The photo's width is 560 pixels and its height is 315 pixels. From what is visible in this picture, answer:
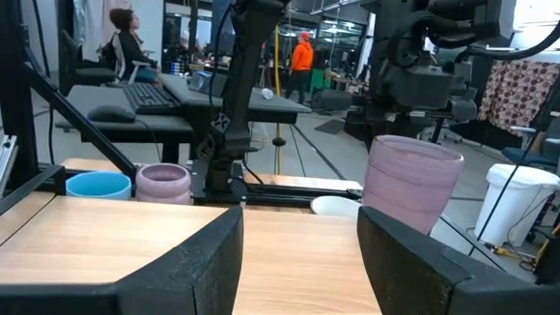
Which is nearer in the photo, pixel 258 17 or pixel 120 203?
pixel 120 203

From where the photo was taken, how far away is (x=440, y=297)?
6.1 centimetres

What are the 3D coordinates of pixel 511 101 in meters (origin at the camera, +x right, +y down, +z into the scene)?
(3.554, -0.852, 4.831)

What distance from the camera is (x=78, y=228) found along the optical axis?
0.913 ft

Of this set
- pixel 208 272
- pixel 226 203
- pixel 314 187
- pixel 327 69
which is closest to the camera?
pixel 208 272

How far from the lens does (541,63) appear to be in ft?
14.935

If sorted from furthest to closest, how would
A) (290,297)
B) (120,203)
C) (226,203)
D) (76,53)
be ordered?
(76,53), (226,203), (120,203), (290,297)

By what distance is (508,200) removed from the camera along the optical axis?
7.544 feet

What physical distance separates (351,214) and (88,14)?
4.590 meters

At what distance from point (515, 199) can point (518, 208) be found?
9.0cm

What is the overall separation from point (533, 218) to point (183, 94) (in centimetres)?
271.7

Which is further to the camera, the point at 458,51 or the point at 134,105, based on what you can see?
the point at 134,105

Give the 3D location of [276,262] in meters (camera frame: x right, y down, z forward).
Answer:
(-0.003, 0.097, 0.287)

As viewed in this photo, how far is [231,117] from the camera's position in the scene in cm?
59.6

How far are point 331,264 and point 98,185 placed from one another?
389 mm

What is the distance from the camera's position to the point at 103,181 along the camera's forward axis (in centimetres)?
48.5

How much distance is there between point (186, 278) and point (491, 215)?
9.506 ft

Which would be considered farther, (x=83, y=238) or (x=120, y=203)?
(x=120, y=203)

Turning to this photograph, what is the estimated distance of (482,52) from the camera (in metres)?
0.328

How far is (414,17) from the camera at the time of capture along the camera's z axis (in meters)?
0.330

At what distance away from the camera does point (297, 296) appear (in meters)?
0.247

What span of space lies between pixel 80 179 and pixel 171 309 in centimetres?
50.8

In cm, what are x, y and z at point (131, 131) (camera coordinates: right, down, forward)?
(-42.0, -7.2, 87.2)
